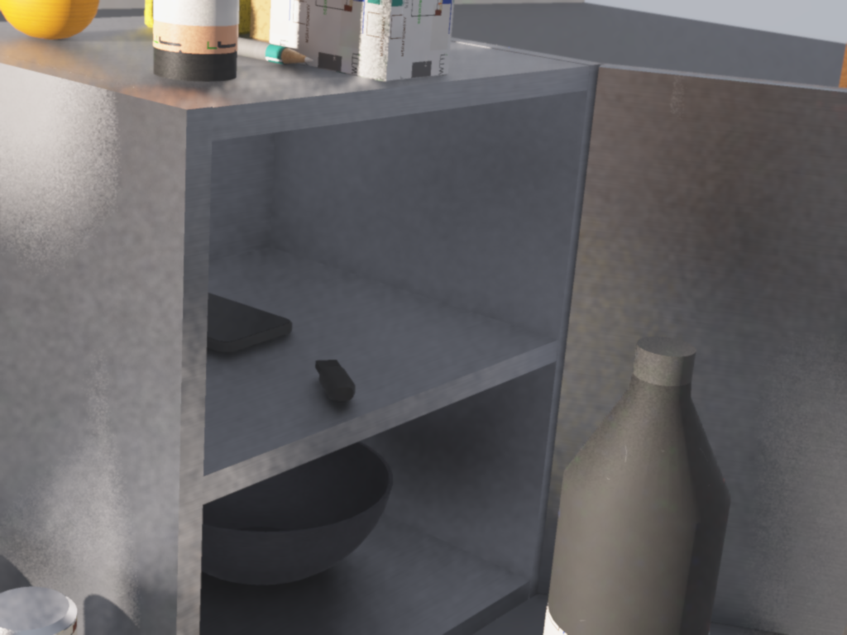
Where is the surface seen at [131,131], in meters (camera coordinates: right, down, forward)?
(-0.146, -0.093, 0.664)

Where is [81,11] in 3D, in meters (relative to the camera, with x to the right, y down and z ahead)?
(-0.208, -0.186, 0.808)

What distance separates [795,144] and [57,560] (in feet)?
1.799

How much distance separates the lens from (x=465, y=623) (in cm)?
96.9

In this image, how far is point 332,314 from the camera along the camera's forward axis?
0.982 meters

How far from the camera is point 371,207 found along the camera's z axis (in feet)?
3.467

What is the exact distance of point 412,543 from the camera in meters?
1.072

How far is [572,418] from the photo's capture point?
3.250 ft

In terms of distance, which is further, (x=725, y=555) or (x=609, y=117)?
(x=725, y=555)

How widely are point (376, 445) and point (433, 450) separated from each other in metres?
0.061

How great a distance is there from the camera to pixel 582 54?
4.341 meters

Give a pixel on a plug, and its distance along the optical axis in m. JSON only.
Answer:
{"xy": [335, 380], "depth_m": 0.821}

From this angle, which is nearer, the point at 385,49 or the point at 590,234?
the point at 385,49

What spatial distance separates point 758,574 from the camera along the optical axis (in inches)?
39.34

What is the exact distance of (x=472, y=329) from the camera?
974 mm

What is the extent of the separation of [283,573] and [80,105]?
0.402m

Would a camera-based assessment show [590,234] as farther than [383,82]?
Yes

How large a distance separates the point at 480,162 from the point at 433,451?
241mm
